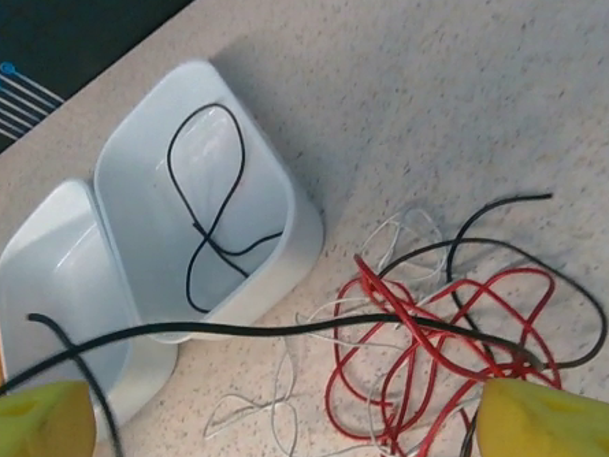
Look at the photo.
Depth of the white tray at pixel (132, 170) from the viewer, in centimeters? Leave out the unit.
52.7
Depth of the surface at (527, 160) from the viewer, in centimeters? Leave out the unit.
35.3
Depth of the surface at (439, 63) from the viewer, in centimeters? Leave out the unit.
41.3
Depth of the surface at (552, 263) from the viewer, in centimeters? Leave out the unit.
32.6
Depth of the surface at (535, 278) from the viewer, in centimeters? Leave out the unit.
32.9
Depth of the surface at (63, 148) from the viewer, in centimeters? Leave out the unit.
68.2
